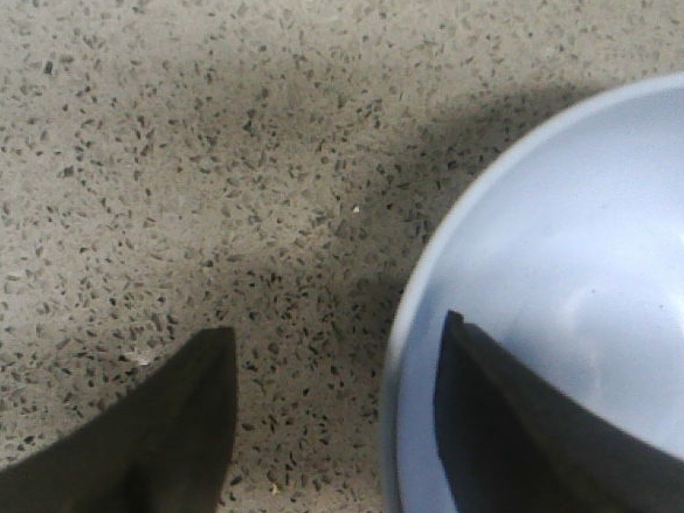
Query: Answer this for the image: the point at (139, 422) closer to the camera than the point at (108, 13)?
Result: yes
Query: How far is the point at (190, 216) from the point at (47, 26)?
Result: 6.3 centimeters
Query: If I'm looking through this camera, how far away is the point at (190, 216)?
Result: 15.3 centimeters
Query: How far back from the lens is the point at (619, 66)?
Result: 16.3 centimeters
